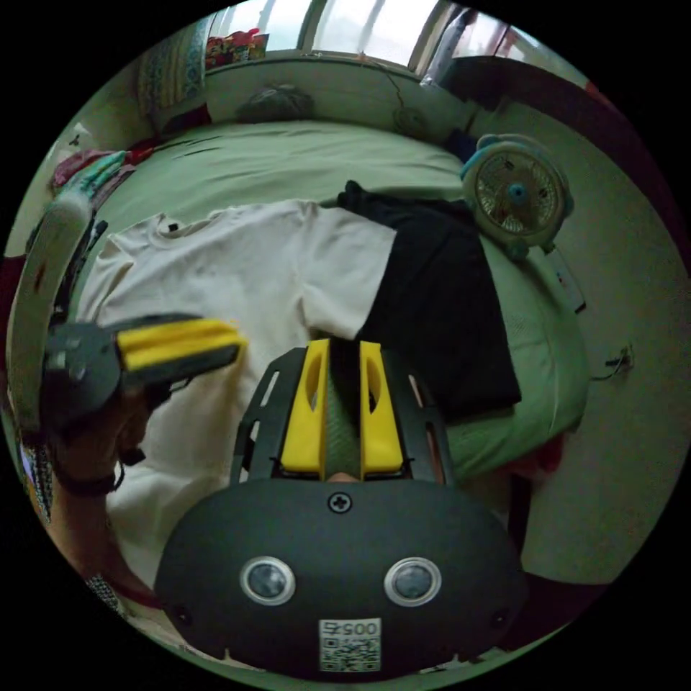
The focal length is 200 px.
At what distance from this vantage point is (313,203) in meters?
0.263

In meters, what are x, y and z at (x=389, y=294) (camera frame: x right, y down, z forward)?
(0.053, -0.070, 0.244)

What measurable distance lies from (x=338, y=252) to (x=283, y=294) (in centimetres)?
9.3

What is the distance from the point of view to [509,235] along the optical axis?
355 millimetres

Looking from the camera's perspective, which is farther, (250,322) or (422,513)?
(250,322)

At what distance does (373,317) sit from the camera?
0.228 metres

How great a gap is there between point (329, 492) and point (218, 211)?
1.349ft

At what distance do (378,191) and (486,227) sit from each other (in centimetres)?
29.7

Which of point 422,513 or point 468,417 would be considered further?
point 468,417

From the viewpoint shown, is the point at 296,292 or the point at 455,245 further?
the point at 455,245

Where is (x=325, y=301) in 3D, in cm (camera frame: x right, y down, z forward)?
(-2.5, -5.4, 22.1)

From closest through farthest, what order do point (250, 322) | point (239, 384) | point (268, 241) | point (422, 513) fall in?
point (422, 513) < point (239, 384) < point (250, 322) < point (268, 241)

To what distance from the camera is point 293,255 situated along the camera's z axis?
25.5 centimetres

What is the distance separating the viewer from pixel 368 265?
24.3cm

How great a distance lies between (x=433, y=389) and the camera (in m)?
0.204

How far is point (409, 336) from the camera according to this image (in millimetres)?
229

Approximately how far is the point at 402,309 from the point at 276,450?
0.218 meters

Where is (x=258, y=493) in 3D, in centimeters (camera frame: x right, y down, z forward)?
(-2.5, 4.0, 4.5)

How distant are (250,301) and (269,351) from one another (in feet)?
0.231

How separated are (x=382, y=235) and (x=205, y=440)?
0.338 meters

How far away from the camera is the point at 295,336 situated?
0.726ft

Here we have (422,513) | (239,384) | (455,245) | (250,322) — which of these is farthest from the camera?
(455,245)

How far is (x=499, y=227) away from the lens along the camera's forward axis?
360 mm
